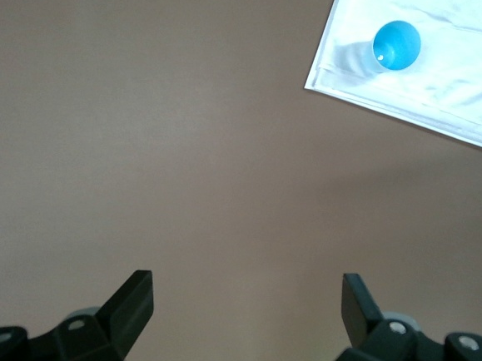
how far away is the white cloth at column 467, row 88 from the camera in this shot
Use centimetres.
Approximately 57.8 centimetres.
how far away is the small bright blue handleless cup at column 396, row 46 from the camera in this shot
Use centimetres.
Approximately 51.9 centimetres.
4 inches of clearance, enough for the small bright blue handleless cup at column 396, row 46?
Yes.
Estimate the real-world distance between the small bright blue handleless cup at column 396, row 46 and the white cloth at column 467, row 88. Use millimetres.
Approximately 172 millimetres.
